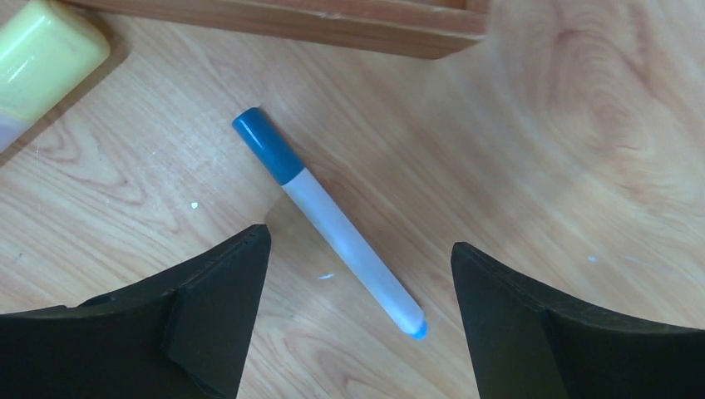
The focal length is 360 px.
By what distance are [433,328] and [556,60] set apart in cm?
12.9

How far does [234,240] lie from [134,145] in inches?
2.23

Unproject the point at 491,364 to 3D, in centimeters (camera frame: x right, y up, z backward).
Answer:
(3.8, -4.6, -10.1)

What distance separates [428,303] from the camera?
168mm

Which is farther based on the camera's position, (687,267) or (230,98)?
(687,267)

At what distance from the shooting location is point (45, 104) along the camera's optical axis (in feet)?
0.414

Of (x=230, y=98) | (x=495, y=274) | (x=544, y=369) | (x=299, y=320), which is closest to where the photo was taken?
(x=544, y=369)

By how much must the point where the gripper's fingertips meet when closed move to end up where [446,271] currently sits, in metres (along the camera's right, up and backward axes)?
(0.041, -0.013, -0.015)

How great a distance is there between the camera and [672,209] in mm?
164

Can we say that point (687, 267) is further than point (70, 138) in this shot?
Yes

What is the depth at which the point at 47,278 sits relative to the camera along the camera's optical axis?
0.503 feet

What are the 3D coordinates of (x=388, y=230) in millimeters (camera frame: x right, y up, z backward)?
(13, -12, -158)

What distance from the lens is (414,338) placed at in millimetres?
163

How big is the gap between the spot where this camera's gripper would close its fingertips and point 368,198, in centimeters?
2.2

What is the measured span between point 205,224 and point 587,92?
0.556 feet

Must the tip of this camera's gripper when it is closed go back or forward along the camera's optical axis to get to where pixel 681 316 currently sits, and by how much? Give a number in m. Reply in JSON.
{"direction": "forward", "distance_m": 0.029}

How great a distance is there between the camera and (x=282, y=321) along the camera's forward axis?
6.52 inches

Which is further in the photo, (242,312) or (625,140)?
(625,140)

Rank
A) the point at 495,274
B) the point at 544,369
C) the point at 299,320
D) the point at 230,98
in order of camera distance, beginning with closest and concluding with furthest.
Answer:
1. the point at 544,369
2. the point at 495,274
3. the point at 230,98
4. the point at 299,320

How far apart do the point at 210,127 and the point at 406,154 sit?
7.9 cm

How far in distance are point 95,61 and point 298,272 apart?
0.360ft

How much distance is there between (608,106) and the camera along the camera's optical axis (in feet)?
0.491

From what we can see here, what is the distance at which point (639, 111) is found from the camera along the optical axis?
0.496 feet

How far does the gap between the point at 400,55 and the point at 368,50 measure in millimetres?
13

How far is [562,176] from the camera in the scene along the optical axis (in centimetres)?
15.6

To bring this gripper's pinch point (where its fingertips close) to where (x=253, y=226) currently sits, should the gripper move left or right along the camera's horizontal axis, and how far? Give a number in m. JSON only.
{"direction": "left", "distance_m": 0.044}

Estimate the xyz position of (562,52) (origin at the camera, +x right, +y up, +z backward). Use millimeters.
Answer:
(82, 61, -143)
